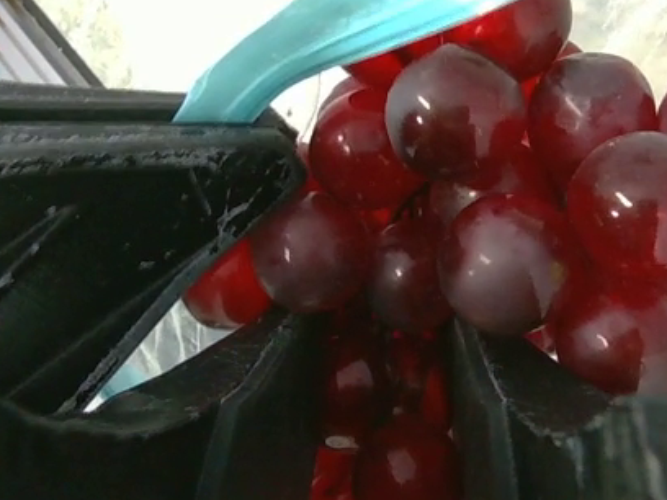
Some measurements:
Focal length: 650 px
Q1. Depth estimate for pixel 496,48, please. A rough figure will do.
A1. ~10 cm

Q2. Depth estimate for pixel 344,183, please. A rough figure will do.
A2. ~11 cm

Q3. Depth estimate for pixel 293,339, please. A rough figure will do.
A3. ~11 cm

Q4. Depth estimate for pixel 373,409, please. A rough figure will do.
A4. ~12 cm

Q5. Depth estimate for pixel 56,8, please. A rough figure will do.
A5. ~54 cm

